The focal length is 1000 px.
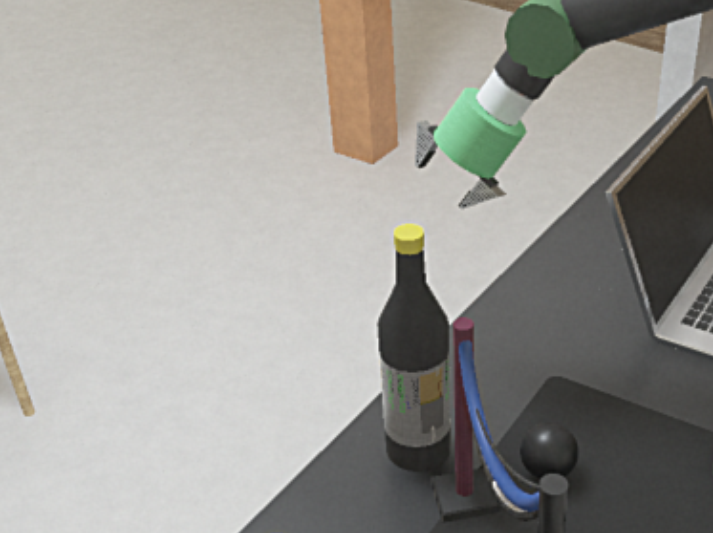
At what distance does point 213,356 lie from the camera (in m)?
2.687

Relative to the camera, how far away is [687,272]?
135.4cm

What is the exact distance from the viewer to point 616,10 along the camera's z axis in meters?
0.917

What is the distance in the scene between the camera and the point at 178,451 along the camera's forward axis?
2402 mm

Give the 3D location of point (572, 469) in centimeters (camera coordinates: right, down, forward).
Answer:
(23.7, 22.3, 108.0)

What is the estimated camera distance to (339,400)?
2508mm

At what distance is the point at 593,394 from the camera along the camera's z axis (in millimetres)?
1211

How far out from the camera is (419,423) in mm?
1086

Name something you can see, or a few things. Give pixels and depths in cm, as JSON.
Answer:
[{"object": "ball", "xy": [549, 449], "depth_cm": 106.4}]

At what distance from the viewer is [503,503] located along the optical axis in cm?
86.6

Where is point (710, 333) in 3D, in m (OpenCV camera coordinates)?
(0.460, 0.087, 1.271)
